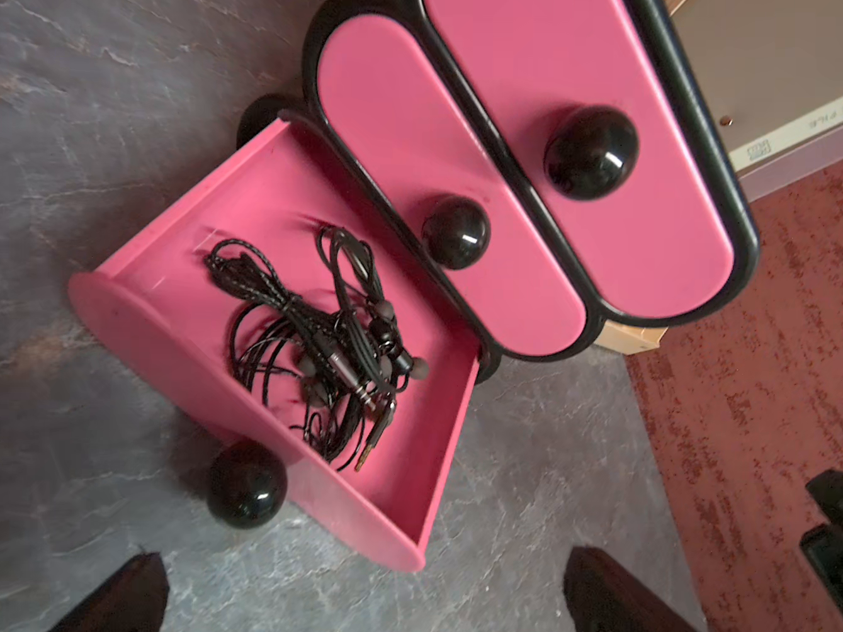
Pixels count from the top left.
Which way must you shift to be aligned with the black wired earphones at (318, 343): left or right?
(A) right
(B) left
B
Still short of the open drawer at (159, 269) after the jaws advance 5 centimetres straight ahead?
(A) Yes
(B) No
A
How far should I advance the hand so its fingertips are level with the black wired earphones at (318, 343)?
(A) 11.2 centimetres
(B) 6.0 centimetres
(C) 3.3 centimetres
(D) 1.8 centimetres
A
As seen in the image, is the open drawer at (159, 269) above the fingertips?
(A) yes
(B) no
A
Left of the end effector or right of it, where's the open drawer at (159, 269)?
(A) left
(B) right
A
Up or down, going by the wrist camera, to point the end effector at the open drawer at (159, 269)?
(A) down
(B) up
B
